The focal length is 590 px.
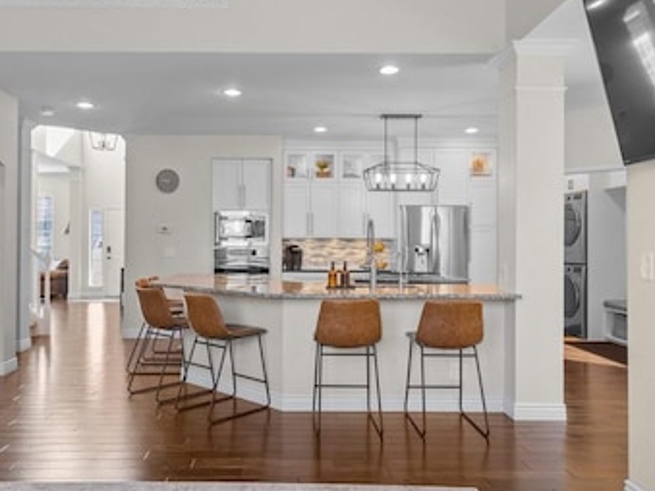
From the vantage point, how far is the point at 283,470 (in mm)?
3308

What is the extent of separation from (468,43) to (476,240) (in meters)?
4.09

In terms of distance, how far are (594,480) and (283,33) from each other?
11.5ft

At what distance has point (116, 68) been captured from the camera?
4.68 m

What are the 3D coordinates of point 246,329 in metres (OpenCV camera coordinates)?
(-0.63, 0.64, 4.48)

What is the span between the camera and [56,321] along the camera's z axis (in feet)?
29.7

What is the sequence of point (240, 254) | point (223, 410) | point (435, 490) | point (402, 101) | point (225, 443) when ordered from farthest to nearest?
point (240, 254)
point (402, 101)
point (223, 410)
point (225, 443)
point (435, 490)

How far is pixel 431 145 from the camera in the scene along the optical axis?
807 cm

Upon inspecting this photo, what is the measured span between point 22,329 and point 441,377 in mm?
4867

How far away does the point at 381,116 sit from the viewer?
663cm

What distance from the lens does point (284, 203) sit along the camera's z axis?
8.03 m

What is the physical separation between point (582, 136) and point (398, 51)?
346cm

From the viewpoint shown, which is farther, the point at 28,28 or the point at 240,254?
the point at 240,254

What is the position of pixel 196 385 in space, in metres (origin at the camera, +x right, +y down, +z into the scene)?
(-1.18, 1.24, 5.18)

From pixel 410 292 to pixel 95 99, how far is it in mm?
3659

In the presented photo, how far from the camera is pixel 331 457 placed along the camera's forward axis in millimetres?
3544

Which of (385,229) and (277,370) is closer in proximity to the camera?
(277,370)

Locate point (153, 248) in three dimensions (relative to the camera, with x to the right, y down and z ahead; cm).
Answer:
(-241, 4, 794)

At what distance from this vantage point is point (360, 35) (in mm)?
4348

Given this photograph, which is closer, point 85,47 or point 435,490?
point 435,490

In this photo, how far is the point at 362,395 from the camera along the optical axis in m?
4.59

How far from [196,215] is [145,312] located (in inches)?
123

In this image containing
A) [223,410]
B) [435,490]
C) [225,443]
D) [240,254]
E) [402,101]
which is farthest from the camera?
[240,254]
